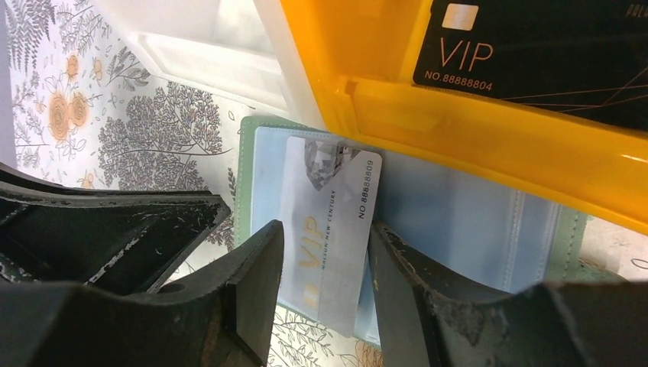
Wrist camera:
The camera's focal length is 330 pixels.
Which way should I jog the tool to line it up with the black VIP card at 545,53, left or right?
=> right
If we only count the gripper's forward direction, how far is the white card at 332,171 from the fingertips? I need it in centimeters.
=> 2.1 centimeters
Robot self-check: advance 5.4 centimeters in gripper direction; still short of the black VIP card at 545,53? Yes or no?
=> no
